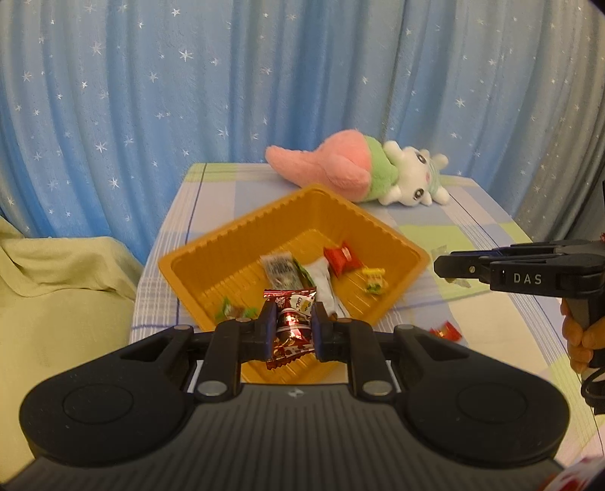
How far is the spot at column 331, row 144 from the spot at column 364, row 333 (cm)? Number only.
46.2
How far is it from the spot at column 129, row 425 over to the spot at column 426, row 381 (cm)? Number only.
6.9
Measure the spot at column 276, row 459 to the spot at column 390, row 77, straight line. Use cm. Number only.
71.2
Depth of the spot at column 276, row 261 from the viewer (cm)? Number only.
37.0
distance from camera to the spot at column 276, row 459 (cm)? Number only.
3.9
